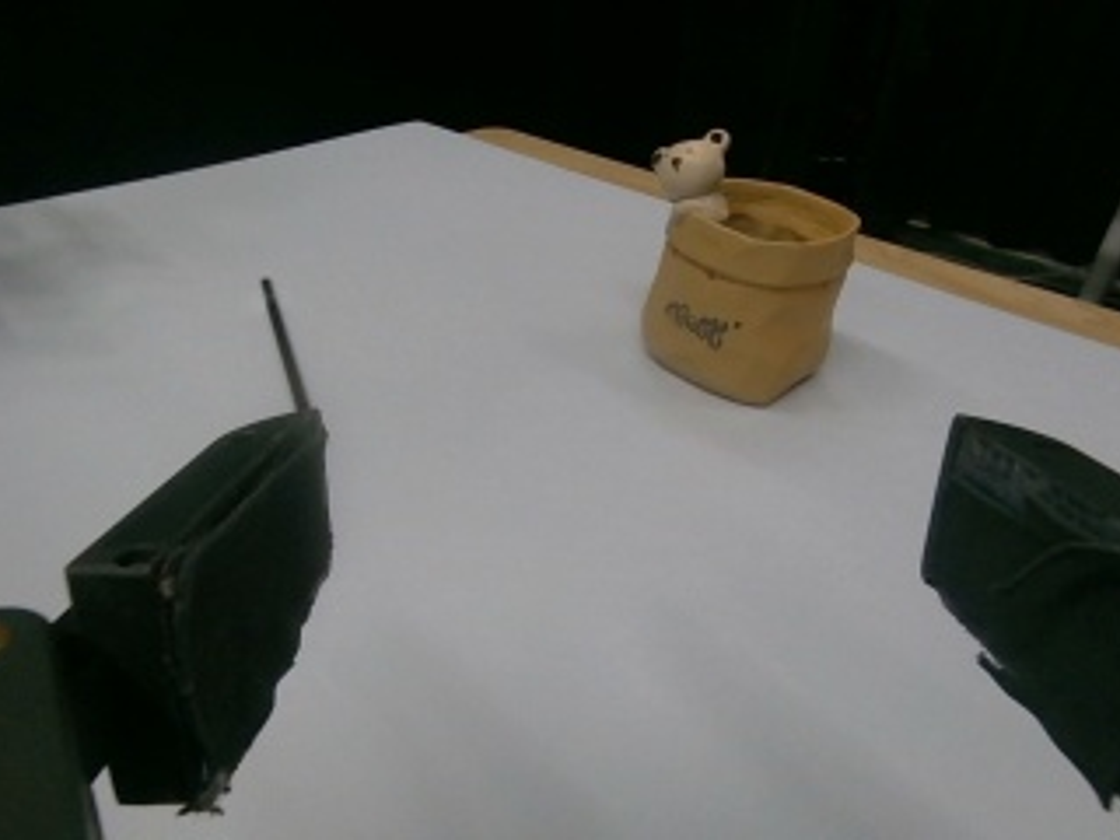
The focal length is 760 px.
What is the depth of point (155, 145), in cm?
105.8
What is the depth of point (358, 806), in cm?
19.0
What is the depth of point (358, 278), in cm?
43.6
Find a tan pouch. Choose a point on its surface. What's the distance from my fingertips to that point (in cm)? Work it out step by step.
Where the fingertips would meet: pixel (611, 463), depth ~ 11.2 cm
Tan pouch: pixel (747, 288), depth ~ 30.7 cm
Forward = object depth - fingertip depth = 30.7 - 11.2 = 19.5 cm
Right of the fingertips ~ 7.0 cm
Down from the fingertips ~ -5.9 cm
Straight-line distance = sqrt(forward**2 + right**2 + down**2) = sqrt(19.5**2 + 7.0**2 + (-5.9)**2) = 21.5 cm
